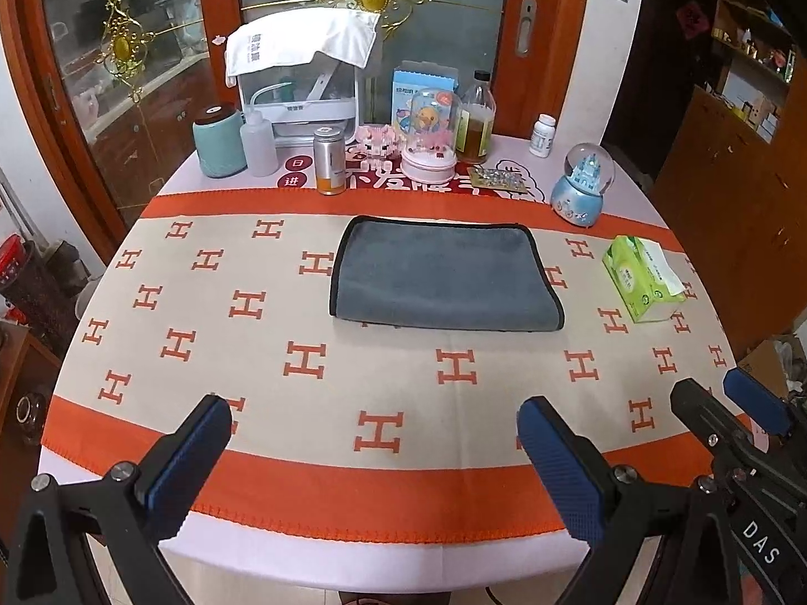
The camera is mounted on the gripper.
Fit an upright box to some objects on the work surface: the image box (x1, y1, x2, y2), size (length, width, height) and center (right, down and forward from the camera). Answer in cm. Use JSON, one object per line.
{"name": "gray cloth", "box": [330, 217, 564, 332], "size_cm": [28.8, 18.3, 3.1], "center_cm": [5.7, -4.3, 45.7]}

